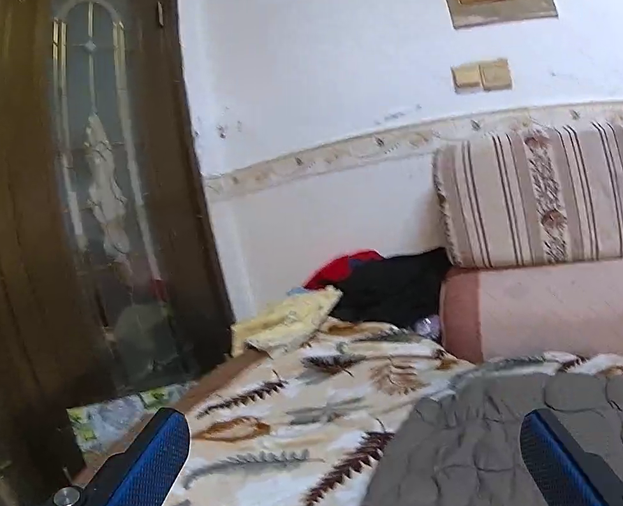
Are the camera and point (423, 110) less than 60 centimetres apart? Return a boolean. False
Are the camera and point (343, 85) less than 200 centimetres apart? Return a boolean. True
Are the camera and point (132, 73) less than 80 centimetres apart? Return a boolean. False
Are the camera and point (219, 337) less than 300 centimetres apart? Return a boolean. True
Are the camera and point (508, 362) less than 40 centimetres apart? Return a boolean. False
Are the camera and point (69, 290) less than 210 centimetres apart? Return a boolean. True
